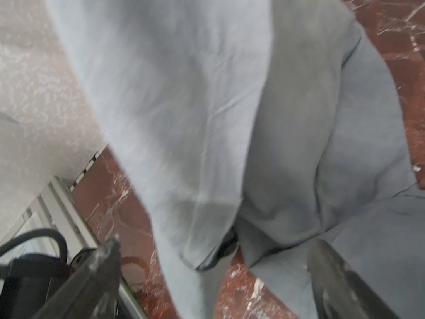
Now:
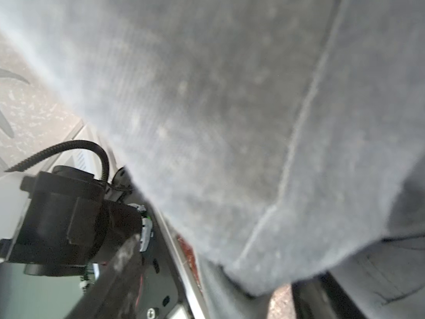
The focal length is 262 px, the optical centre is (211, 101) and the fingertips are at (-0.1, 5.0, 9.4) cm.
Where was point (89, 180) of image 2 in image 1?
[57, 261]
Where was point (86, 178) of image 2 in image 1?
[54, 260]
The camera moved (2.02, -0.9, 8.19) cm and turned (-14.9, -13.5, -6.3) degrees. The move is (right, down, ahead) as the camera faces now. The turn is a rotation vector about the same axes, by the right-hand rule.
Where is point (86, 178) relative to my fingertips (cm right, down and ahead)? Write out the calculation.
In image 1: (54, 260)
Lens distortion: small
With the camera's turn undone = (54, 260) rotated by (14.9, 13.5, 6.3) degrees = (130, 156)
Disparity in x = 130 - 86 = 44 px
Pixels from centre = 130 - 211 = -81 px
Depth = (focal length * move right - pixels from centre * move ahead) / disparity = (262 * 2.02 - (-81) * 8.19) / 44 = (529.24 - (-663.39)) / 44 = 1192.63 / 44 = 27.1 cm
Right of the camera ~ -12.9 cm
Down from the camera ~ 7.4 cm
From the fingertips = (right, down, depth) - fingertips = (-12.9, 7.4, 27.1) - (-0.1, 5.0, 9.4) = (-12.8, 2.4, 17.7) cm
Between the fingers? no
